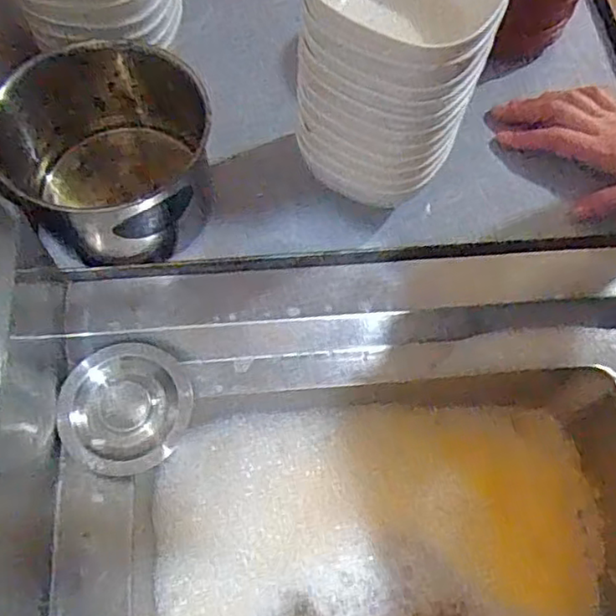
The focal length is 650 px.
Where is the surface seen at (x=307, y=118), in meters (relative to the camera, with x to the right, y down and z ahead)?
(0.000, -0.122, 0.418)

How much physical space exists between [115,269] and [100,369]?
7.4 centimetres

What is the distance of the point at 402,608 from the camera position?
52.0 centimetres

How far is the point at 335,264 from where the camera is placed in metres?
0.465

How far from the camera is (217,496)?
1.653ft

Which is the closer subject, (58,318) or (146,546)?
(58,318)

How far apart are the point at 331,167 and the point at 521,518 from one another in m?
0.319

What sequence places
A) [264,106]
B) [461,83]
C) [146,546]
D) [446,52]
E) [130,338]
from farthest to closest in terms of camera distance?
[264,106] → [146,546] → [130,338] → [461,83] → [446,52]

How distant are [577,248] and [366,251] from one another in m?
0.155

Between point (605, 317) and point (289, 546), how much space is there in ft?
0.966

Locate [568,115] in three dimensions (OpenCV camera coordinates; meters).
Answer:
(0.209, -0.154, 0.518)

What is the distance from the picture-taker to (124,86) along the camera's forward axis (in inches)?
18.78

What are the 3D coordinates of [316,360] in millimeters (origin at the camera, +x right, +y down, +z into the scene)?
(6, 36, 448)

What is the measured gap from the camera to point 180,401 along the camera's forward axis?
1.427ft

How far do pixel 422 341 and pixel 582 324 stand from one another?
4.54 inches

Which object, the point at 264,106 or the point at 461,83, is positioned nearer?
the point at 461,83

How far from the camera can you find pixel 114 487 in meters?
0.414

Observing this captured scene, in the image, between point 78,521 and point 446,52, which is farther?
point 78,521

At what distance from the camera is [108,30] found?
456 millimetres

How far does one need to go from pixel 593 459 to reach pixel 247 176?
0.350m

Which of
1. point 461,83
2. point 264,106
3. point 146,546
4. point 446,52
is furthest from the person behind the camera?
point 264,106

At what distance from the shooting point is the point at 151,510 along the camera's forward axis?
49.1cm

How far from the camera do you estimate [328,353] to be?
449 mm
